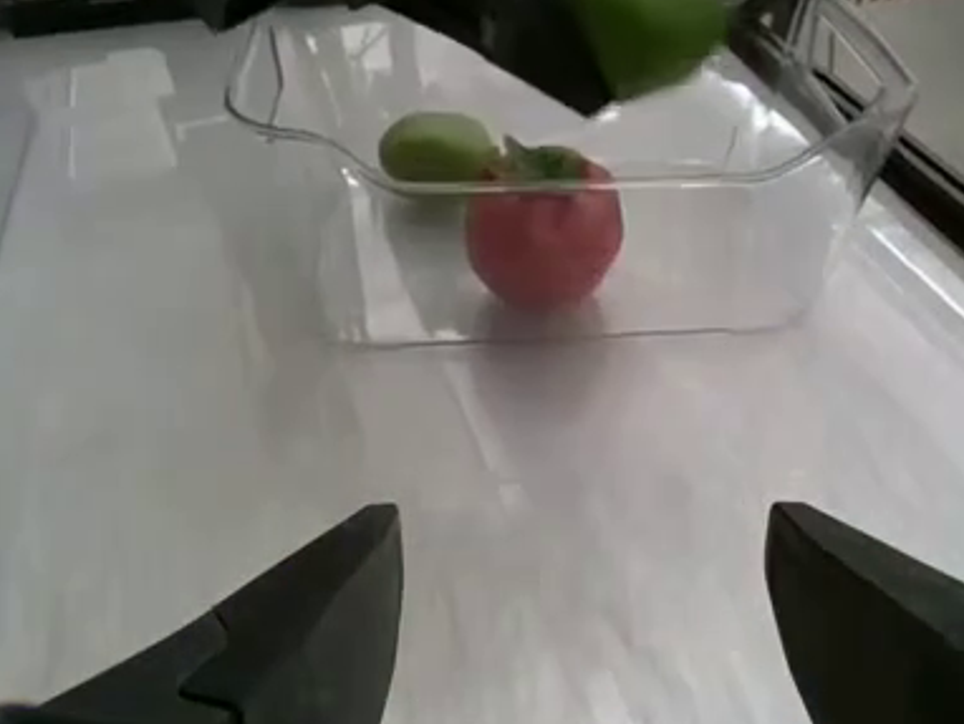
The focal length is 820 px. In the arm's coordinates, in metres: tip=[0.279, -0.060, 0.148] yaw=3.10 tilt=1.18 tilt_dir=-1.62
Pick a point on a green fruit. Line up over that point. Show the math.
Green fruit: at (435, 147)
Where the gripper would land: below the picture
Gap right in the picture: about -0.048 m
Gap up in the picture: about 0.308 m
Picture right, in the arm's axes = (cos(yaw), sin(yaw)) = (cos(3.10), sin(3.10)) = (-0.999, 0.042)
Picture up, in the arm's axes = (-sin(yaw), cos(yaw)) = (-0.042, -0.999)
Move = gap right * picture right + gap up * picture up = -0.048 * (-0.999, 0.042) + 0.308 * (-0.042, -0.999) = (0.035, -0.310) m
New position = tip + move = (0.279, -0.060) + (0.035, -0.310) = (0.314, -0.370) m
Length of the move = sqrt(0.035^2 + (-0.310)^2) = 0.312 m
Lined up before moving (within 0.02 m)? 0.312 >= 0.02, so no
